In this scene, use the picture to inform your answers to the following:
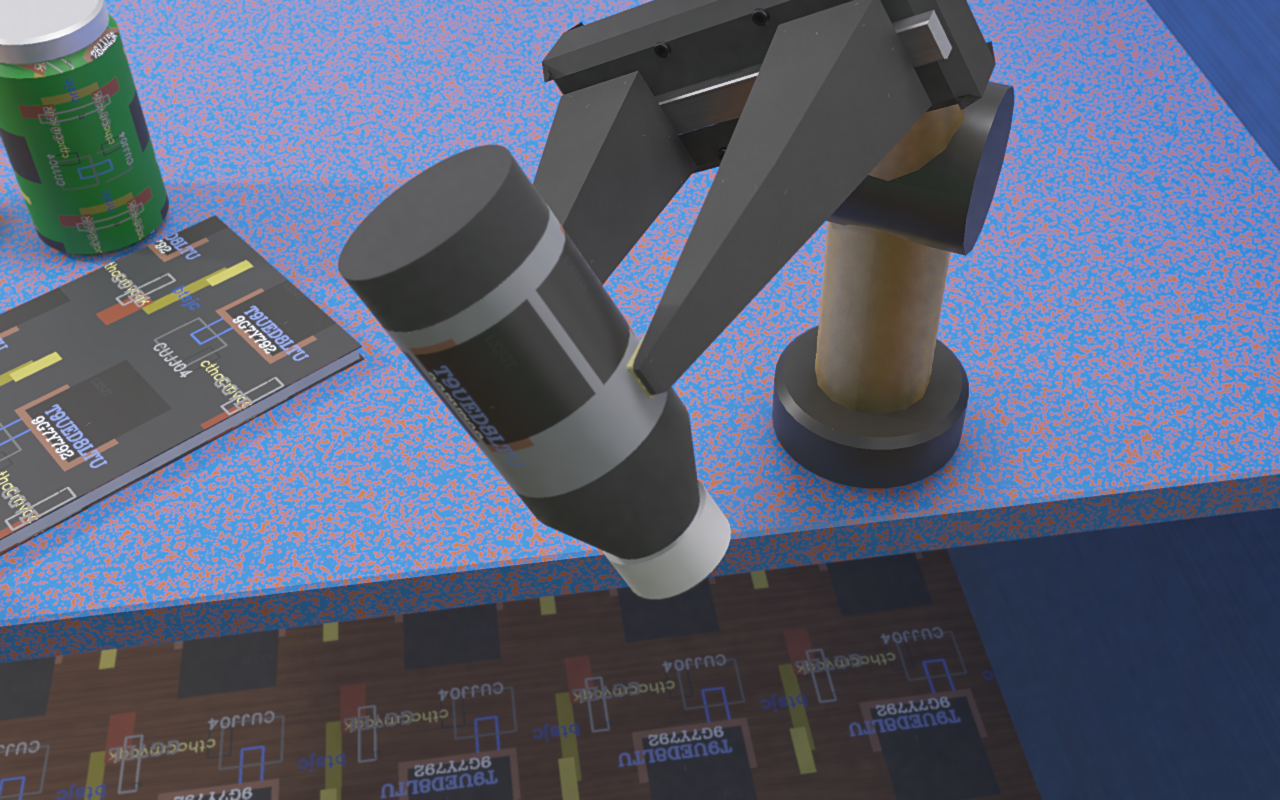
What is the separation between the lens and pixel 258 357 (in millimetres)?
781

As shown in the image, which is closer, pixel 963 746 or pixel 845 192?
pixel 845 192

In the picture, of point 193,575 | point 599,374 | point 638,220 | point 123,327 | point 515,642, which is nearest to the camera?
point 599,374

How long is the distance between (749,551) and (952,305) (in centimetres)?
20.4

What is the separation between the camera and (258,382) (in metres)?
0.767

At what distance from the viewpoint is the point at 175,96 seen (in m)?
0.985

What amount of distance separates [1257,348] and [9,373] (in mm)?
659

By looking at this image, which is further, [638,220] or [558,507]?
[638,220]

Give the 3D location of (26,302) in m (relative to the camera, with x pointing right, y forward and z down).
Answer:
(-0.339, 0.817, -0.054)

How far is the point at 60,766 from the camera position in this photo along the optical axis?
151.4 centimetres

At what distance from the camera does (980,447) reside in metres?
0.738

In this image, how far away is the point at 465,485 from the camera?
2.381 ft

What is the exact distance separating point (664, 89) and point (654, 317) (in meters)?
0.122

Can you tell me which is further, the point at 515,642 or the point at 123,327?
the point at 515,642

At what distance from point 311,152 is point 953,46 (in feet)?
2.029

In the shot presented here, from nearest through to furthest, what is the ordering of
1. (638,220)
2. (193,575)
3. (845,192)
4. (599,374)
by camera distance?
(599,374), (845,192), (638,220), (193,575)

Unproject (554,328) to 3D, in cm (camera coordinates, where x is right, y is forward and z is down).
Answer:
(-1.8, 31.6, -1.5)

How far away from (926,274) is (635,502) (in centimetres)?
34.7

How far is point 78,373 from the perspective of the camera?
0.775m

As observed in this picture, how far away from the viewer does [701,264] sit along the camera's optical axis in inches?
13.45

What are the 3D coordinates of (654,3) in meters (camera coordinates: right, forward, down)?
(0.004, 0.438, -0.117)

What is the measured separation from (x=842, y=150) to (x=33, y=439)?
1.701 feet

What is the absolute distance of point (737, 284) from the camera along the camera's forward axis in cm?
34.7
